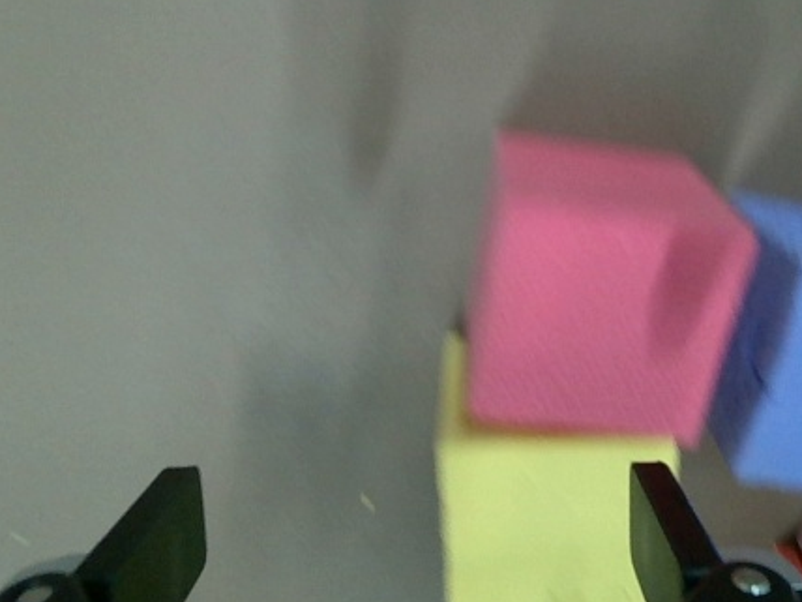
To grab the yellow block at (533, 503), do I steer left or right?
right
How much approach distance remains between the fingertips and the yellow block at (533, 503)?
about 1 inch
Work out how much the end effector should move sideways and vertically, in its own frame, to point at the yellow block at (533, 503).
29 mm to the right, 23 mm down
